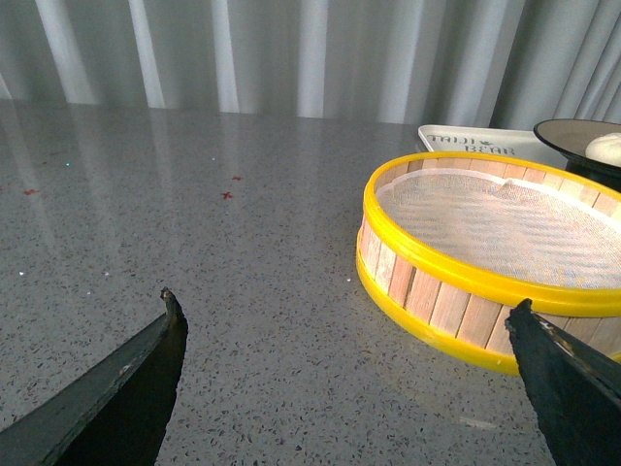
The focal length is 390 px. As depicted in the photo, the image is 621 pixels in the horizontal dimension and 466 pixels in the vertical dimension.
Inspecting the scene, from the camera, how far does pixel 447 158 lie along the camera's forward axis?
0.387 metres

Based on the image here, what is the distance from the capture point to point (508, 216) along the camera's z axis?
36.1 cm

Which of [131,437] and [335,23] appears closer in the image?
[131,437]

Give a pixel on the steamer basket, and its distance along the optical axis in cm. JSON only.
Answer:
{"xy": [456, 292], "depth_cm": 23.0}

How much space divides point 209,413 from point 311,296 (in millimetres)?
114

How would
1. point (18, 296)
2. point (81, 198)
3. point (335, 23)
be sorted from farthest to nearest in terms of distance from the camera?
point (335, 23) > point (81, 198) > point (18, 296)

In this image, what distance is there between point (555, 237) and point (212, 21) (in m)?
0.607

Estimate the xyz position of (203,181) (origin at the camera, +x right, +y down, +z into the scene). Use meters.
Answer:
(-0.129, -0.070, 0.466)

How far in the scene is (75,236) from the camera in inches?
13.85

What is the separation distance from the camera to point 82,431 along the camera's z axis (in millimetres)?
60

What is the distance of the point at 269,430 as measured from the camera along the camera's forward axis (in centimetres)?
20.1

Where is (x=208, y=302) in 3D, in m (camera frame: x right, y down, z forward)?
(-0.075, 0.047, 0.284)

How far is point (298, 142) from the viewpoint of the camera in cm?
61.7

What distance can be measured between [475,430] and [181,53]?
0.722 metres

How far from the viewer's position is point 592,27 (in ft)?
2.001

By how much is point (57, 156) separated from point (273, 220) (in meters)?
0.341

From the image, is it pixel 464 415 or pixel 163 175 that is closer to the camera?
pixel 464 415

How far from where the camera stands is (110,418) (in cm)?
6.7

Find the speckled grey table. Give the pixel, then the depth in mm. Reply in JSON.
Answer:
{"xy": [195, 244], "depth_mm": 349}
